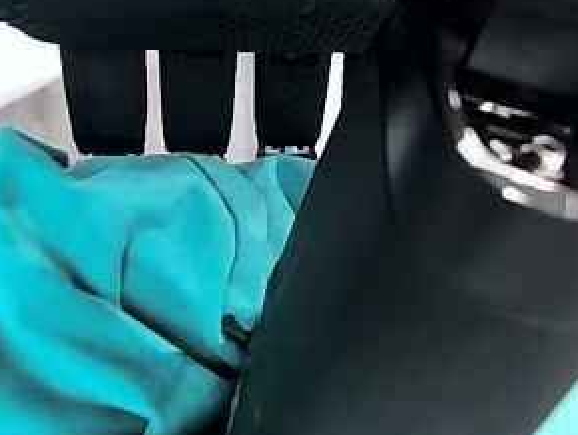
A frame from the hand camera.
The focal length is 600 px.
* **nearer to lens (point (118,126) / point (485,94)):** Point (485,94).
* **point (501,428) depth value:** 8.1 centimetres.
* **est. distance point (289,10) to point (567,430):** 10.3 centimetres.
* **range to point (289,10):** 7.1 centimetres.
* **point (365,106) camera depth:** 6.9 centimetres.
